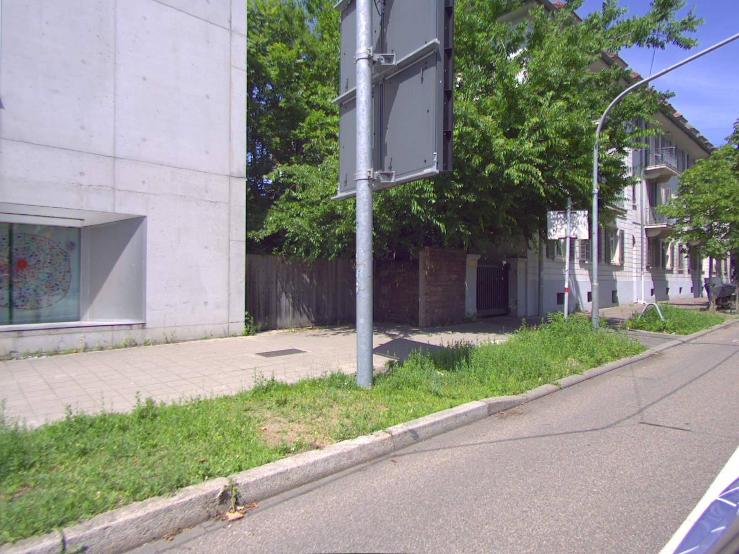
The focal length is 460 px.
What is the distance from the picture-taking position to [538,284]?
1703 cm

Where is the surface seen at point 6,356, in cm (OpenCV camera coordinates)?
(-614, 129, 766)

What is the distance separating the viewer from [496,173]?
1037cm

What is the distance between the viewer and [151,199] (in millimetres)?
9265

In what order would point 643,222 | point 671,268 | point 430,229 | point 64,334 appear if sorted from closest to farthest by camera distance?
point 64,334 → point 430,229 → point 643,222 → point 671,268

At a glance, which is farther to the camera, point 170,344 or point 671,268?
point 671,268

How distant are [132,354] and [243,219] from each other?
12.6 feet

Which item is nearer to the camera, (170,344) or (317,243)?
(170,344)

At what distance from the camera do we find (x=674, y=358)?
9.43m

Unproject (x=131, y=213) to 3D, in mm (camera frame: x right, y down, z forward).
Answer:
(-4732, -1214, 9016)

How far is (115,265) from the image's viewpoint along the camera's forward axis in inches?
358

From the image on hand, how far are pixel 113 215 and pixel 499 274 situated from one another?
13112 mm

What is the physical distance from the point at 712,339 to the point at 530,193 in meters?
5.90

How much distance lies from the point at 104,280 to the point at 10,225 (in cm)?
177

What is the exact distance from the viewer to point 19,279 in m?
8.25

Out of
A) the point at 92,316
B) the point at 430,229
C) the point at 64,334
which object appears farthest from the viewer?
the point at 430,229

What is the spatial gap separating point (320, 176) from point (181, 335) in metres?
4.61

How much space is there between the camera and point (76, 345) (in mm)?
8367

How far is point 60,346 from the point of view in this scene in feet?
26.9

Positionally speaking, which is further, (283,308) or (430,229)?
(430,229)

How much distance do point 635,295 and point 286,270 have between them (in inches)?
843

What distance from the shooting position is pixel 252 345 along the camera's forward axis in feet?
30.0

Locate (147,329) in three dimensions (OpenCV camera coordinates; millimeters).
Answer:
(-4505, 1024, 9220)
